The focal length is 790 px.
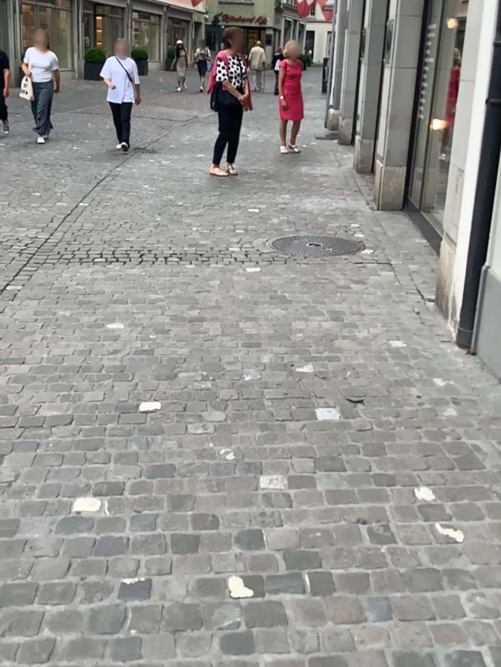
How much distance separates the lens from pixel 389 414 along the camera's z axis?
3201 mm

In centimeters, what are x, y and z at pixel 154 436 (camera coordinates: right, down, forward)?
(-36, 38, 300)

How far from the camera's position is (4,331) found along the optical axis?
4.05 m

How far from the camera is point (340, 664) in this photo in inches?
75.1

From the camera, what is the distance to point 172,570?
2.23 metres

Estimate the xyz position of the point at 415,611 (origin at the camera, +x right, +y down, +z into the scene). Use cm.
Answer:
(42, 71, 207)

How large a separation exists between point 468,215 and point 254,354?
1.24m

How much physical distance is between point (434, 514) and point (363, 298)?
2.33 metres

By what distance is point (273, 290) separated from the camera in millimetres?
4805

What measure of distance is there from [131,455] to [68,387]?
0.69 m

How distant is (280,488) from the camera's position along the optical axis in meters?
2.64

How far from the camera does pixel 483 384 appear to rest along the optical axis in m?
3.49

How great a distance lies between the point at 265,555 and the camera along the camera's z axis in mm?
2289

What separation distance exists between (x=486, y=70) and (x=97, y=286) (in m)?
2.54

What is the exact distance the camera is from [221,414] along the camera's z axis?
321cm

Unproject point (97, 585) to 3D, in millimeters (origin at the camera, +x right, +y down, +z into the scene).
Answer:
(-406, 669, 2165)
